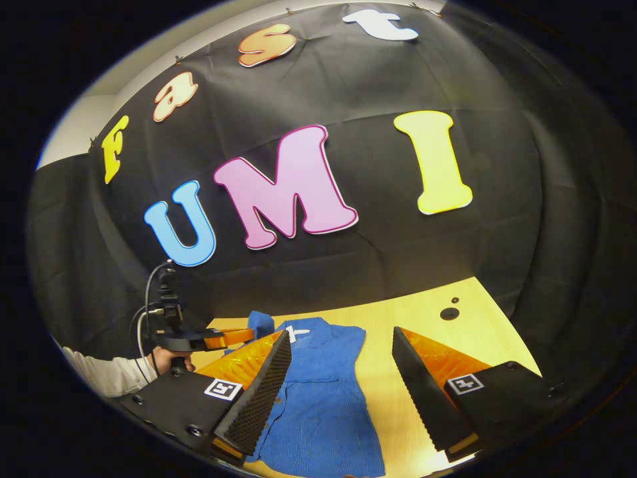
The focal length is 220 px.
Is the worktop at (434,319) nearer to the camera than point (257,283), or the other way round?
the worktop at (434,319)
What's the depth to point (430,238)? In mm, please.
536 mm
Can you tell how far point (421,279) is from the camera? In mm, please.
605 mm
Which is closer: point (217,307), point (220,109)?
point (220,109)
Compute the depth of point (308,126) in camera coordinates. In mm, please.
465 mm
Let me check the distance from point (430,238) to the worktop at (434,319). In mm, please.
266 mm
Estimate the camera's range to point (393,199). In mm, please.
508 mm
